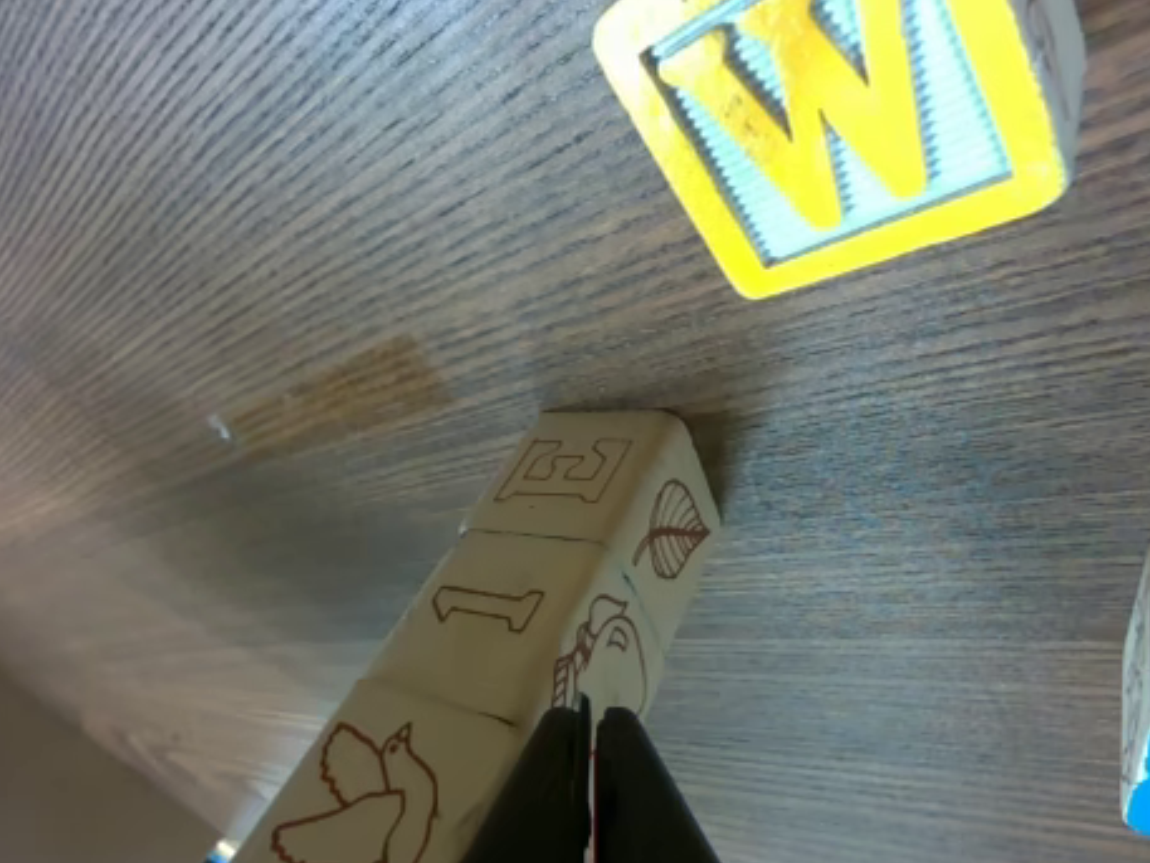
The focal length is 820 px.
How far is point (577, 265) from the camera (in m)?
0.127
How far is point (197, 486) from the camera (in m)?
0.249
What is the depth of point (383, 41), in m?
0.114
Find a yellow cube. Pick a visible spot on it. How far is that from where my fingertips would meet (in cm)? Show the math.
Where the fingertips would meet: pixel (589, 745), depth ≈ 9.5 cm
Yellow cube: pixel (859, 119), depth ≈ 6.5 cm
Ahead = object depth - fingertip depth = 6.5 - 9.5 = -3.0 cm
Right of the fingertips ≈ 2.2 cm
Down from the fingertips ≈ -6.1 cm
Distance = sqrt(ahead^2 + right^2 + down^2) = sqrt((-3.0)^2 + 2.2^2 + (-6.1)^2) = 7.1 cm
